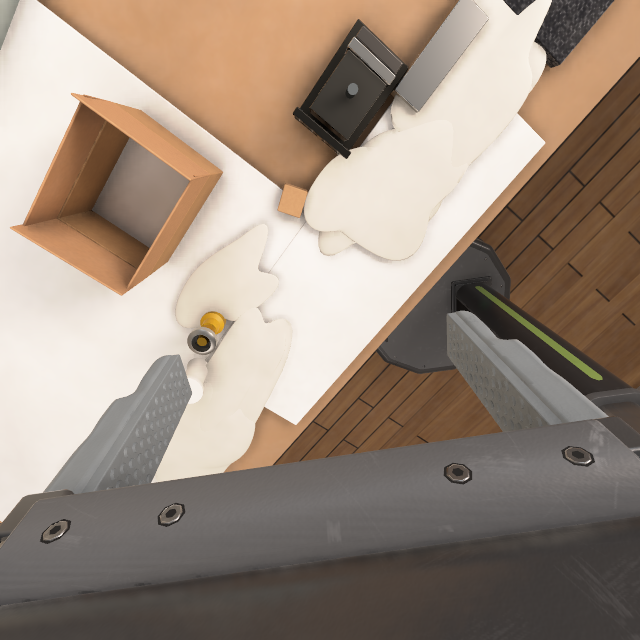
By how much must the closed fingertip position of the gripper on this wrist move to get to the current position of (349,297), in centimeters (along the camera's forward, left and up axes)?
(56.3, -5.7, 5.7)

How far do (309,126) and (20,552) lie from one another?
23.05 inches

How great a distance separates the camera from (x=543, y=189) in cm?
141.3

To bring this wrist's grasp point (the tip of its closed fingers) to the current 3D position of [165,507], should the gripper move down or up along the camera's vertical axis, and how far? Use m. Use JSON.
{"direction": "down", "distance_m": 0.019}

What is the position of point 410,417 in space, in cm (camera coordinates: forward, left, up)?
(179.2, -42.0, -45.2)

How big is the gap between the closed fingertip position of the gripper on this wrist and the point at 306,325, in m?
0.583

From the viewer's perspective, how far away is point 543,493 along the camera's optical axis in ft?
0.200

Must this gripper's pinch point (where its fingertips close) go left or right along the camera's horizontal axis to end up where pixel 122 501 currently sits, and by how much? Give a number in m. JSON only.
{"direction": "left", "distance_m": 0.035}

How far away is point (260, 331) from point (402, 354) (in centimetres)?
75.3

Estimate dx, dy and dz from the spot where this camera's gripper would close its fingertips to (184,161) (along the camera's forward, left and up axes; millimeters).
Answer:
(346, 177, 224)

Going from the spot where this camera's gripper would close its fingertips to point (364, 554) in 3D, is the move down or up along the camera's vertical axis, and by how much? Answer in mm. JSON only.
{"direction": "down", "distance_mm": 21}

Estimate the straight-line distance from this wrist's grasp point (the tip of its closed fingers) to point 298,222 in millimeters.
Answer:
542

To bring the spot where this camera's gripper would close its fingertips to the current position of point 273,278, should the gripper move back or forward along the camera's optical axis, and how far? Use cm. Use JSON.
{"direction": "forward", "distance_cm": 53.6}

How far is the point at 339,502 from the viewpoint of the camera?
0.213 feet

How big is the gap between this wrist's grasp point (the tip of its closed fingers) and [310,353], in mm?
609

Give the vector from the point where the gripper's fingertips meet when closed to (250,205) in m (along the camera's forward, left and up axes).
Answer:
(0.495, 0.117, 0.209)

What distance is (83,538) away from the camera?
6.6 centimetres

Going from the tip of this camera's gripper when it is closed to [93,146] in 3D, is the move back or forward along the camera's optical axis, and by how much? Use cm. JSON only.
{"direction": "forward", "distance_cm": 36.8}

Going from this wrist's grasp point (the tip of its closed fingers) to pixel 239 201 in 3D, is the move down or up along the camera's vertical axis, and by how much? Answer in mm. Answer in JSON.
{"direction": "up", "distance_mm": 215}

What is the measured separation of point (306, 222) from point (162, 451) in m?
0.580
